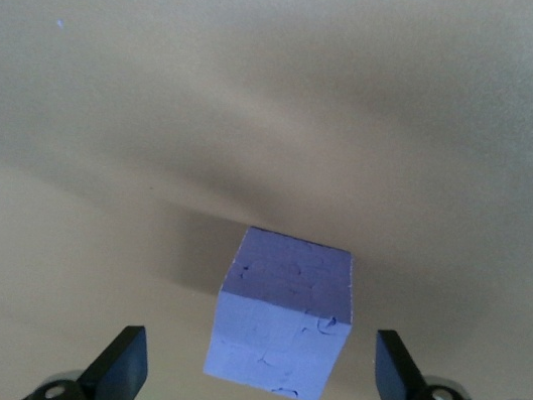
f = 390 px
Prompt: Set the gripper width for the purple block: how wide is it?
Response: From the image, the width of the purple block is estimated at 2.4 inches.

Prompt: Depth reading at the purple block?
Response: In camera coordinates, the purple block has a depth of 6.9 inches.

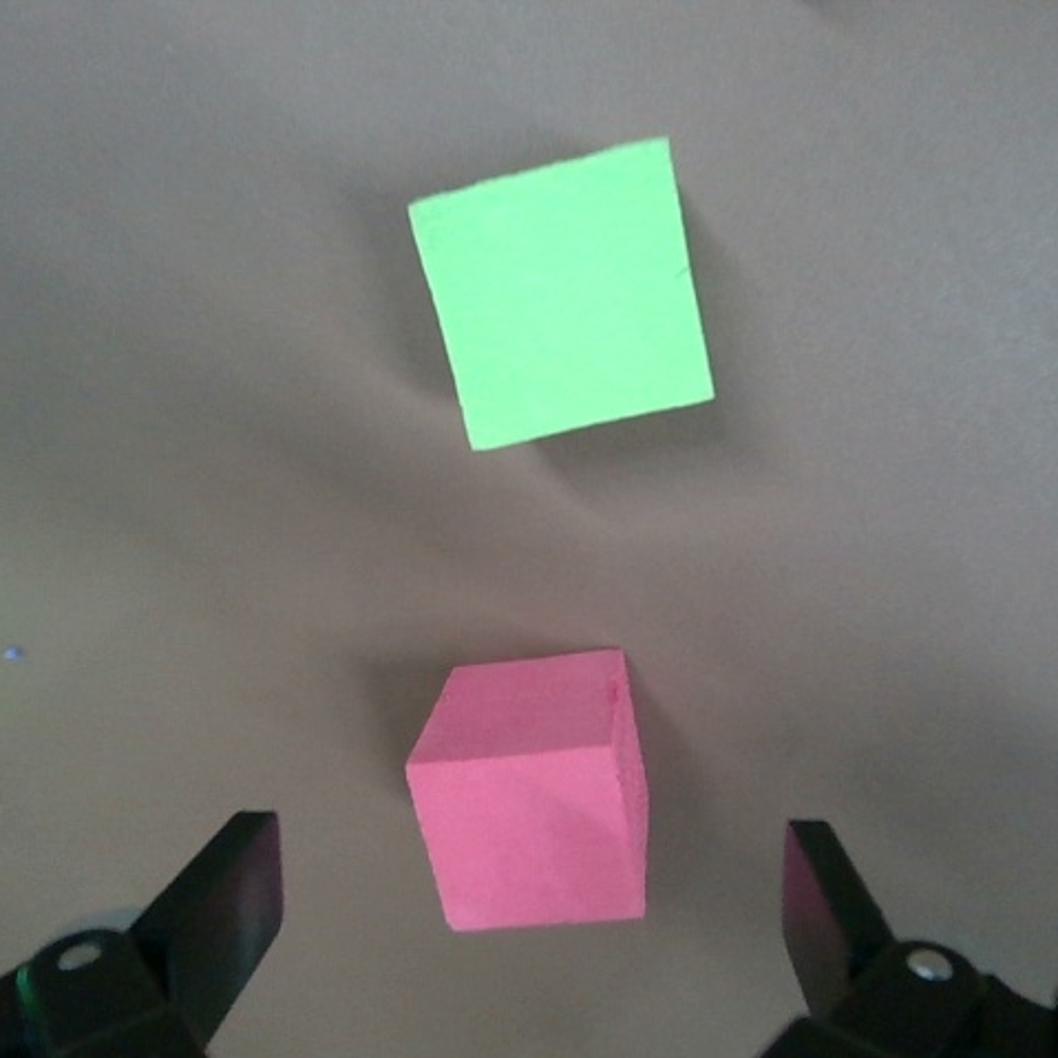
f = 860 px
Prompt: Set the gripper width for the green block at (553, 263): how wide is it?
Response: From the image, the width of the green block at (553, 263) is estimated at 2.3 inches.

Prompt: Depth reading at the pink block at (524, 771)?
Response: In camera coordinates, the pink block at (524, 771) has a depth of 9.3 inches.

